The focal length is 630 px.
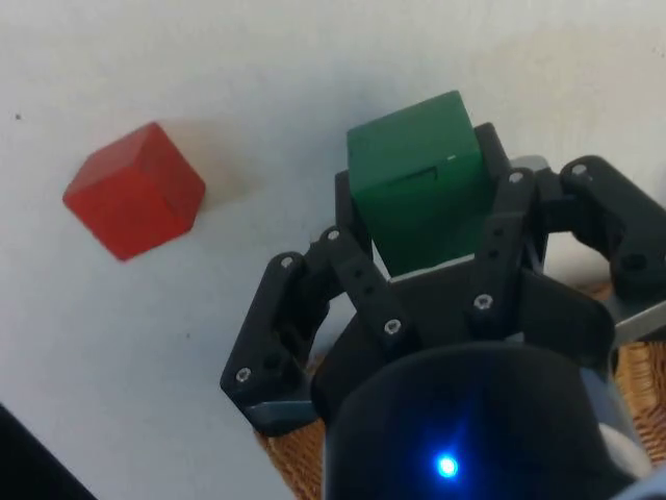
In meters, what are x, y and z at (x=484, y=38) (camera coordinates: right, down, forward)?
(0.076, -0.114, 0.325)

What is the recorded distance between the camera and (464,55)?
331mm

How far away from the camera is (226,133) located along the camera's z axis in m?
0.360

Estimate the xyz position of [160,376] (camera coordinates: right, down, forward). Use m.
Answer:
(-0.133, 0.088, 0.484)

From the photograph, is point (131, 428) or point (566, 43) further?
point (131, 428)

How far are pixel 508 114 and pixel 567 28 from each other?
0.167 feet

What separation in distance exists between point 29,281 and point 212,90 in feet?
0.638

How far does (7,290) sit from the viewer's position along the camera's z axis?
17.09 inches

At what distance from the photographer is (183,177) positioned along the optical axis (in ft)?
1.178

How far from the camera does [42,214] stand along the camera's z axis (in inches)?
15.56

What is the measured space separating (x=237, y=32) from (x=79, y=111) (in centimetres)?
10.2

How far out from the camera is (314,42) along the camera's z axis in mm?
327

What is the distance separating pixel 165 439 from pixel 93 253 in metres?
0.194

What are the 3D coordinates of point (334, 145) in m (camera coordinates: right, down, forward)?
(-0.001, -0.067, 0.363)

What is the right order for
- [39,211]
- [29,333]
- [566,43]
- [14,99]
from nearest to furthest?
[566,43], [14,99], [39,211], [29,333]

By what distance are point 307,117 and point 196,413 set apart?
274mm

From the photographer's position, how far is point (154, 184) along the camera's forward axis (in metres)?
0.325

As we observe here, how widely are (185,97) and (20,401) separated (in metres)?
0.305

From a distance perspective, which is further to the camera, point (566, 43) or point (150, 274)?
point (150, 274)

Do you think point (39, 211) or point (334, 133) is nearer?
point (334, 133)

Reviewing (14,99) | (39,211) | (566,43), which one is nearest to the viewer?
(566,43)

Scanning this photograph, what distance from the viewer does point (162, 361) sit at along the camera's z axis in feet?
1.557

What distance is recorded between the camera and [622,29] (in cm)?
32.2
